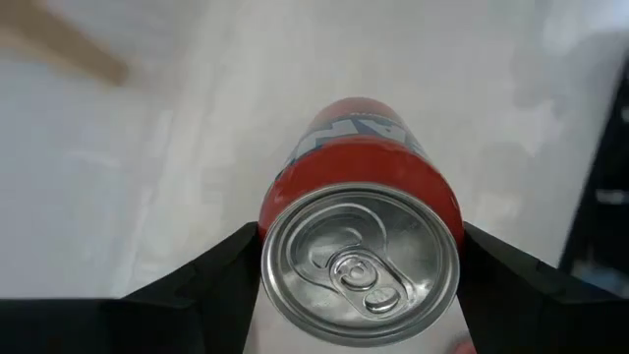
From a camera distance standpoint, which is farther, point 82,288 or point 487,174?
point 487,174

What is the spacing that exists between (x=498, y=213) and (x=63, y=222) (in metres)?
0.40

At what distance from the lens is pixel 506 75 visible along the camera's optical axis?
32.2cm

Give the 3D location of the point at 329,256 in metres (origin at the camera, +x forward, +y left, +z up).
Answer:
(0.087, -0.003, -0.021)

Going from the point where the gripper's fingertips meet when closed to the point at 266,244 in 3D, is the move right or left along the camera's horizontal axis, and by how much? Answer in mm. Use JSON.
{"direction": "left", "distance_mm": 24}

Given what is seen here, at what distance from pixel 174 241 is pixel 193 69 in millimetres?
144

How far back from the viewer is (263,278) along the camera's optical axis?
0.09 metres

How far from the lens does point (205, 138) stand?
0.871ft

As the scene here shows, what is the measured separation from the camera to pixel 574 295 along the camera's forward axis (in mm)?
58

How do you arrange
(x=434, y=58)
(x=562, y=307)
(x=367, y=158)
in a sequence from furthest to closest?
1. (x=434, y=58)
2. (x=367, y=158)
3. (x=562, y=307)

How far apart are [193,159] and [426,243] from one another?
227 mm

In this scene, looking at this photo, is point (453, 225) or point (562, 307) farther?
point (453, 225)

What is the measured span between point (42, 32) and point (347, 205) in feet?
0.93

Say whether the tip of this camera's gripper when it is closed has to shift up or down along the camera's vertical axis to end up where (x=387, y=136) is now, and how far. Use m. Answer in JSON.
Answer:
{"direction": "up", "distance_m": 0.033}

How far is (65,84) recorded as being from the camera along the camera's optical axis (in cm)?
23.8

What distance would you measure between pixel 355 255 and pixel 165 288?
1.81 inches

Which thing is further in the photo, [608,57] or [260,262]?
[608,57]

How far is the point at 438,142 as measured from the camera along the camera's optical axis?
0.31 meters

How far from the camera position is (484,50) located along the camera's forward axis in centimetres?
31.4

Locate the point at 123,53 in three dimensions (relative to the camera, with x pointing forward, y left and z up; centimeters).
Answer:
(24.6, 15.2, 9.9)

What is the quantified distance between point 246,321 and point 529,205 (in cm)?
35.9

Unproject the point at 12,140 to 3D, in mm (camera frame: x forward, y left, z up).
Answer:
(235, 228, 30)

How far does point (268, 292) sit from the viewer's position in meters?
0.09

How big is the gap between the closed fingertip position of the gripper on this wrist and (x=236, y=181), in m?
0.18

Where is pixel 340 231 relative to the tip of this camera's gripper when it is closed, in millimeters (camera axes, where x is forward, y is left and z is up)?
(-24, 4, 5)

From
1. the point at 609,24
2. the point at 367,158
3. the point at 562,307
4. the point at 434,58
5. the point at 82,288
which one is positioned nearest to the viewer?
the point at 562,307

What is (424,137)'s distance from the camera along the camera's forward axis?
30.8 cm
